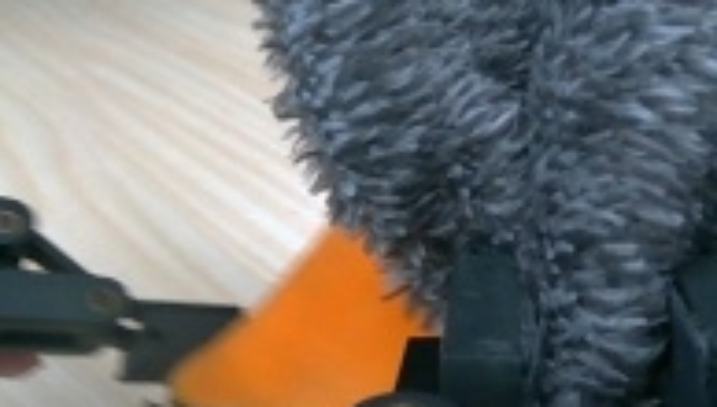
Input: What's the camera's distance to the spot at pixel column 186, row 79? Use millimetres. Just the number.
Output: 327
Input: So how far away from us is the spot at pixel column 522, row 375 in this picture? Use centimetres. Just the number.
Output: 7.2
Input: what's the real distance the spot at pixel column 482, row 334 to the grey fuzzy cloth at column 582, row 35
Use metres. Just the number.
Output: 0.034
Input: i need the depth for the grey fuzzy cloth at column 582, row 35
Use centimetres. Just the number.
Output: 8.4
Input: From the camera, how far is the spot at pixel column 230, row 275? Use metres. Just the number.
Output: 0.278
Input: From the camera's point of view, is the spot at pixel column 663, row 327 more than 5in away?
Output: No
